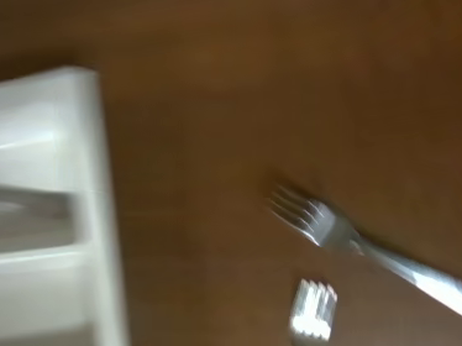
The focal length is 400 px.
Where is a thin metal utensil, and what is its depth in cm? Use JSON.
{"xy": [314, 300], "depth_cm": 29.1}
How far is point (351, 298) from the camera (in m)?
0.287
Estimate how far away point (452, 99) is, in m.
0.273
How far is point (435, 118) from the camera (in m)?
0.275
